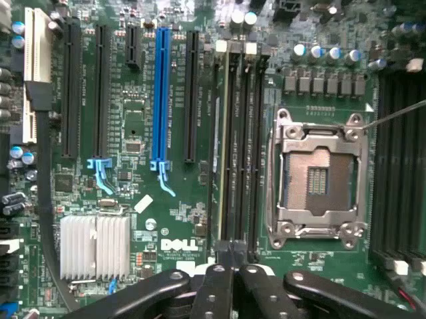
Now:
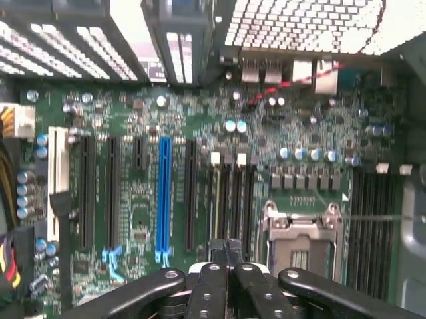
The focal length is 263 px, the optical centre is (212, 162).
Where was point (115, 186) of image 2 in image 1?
[104, 84]
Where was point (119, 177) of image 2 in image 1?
[109, 77]
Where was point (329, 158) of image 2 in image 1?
[351, 58]
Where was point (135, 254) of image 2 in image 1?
[127, 169]
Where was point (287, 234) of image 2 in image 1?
[304, 145]
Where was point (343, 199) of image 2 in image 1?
[367, 110]
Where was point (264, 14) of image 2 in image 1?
out of view
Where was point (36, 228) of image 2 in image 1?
[12, 135]
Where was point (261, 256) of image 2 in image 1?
[274, 174]
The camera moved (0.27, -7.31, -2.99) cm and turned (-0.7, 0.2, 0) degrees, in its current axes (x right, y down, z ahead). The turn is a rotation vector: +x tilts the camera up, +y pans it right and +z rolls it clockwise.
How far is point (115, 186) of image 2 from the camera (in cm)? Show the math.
In image 1: (104, 84)
Lens distortion: small
With the camera's turn undone = (104, 84) rotated by (0.7, -0.2, 0) degrees = (103, 80)
Disparity in y = 80 - 186 = -106 px
Pixels from centre = 80 - 162 = -82 px
Depth = (focal length · move down - pixels from centre · move ahead) / disparity = (263 · (-7.31) - (-82) · (-2.99)) / (-106) = (-1922.53 - 245.18) / (-106) = -2167.71 / (-106) = 20.5 cm
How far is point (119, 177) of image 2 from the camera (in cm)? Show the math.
In image 1: (109, 77)
Lens distortion: small
With the camera's turn undone = (109, 77) rotated by (0.7, -0.2, 0) degrees = (108, 73)
Disparity in y = 73 - 177 = -104 px
Pixels from centre = 73 - 162 = -89 px
Depth = (focal length · move down - pixels from centre · move ahead) / disparity = (263 · (-7.31) - (-89) · (-2.99)) / (-104) = (-1922.53 - 266.11) / (-104) = -2188.64 / (-104) = 21.0 cm
